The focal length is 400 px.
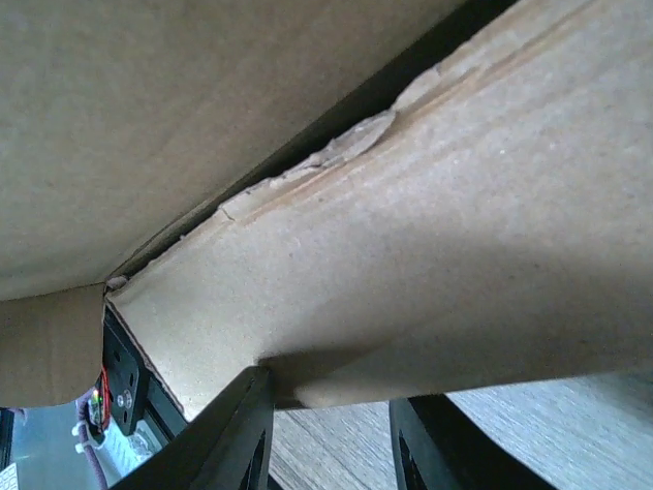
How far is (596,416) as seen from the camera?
12.1 cm

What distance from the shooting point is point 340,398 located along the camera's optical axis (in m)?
0.088

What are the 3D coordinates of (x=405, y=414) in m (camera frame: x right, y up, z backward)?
(0.016, -0.034, -0.081)

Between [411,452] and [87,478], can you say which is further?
[87,478]

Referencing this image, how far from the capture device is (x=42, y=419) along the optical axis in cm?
53.9

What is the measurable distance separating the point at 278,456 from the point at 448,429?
0.184 m

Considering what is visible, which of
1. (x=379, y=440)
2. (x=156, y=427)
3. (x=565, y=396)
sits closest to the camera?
(x=565, y=396)

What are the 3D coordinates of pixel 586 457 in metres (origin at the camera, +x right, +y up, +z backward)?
(0.080, -0.065, -0.123)

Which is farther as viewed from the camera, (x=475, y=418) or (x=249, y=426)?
(x=475, y=418)

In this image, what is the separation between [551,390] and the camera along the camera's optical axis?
0.426ft

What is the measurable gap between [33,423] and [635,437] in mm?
715

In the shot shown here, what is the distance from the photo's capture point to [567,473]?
0.126m

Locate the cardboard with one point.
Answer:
(409, 223)

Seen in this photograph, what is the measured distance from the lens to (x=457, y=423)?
64 millimetres

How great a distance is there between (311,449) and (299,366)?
5.26 inches

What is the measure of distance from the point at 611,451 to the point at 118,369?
341 mm

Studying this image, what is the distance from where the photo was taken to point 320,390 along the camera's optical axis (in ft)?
0.294

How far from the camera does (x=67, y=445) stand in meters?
0.464
